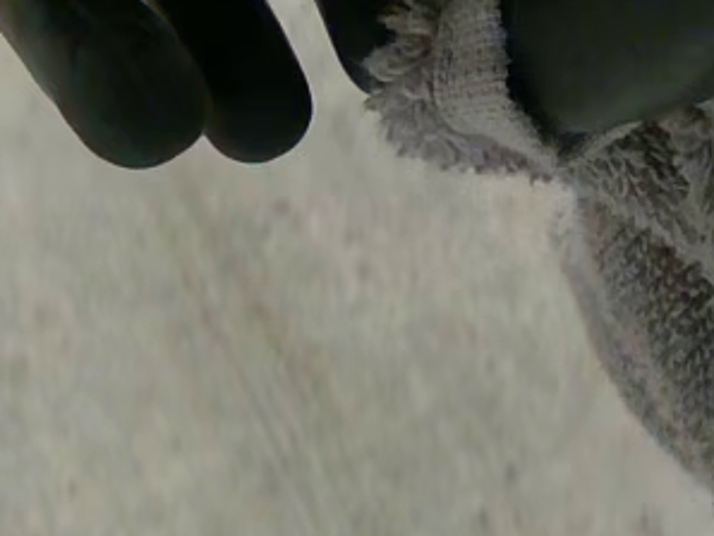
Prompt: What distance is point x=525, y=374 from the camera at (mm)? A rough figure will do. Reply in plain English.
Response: Approximately 731mm.

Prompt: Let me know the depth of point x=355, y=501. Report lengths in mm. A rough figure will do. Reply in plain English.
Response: Depth: 677mm.

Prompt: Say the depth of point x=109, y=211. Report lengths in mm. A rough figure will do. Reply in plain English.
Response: Estimated at 666mm.

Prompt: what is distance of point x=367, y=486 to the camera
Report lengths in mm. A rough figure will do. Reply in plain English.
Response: About 681mm.

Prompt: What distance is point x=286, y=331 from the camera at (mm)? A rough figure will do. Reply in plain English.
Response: Roughly 686mm.

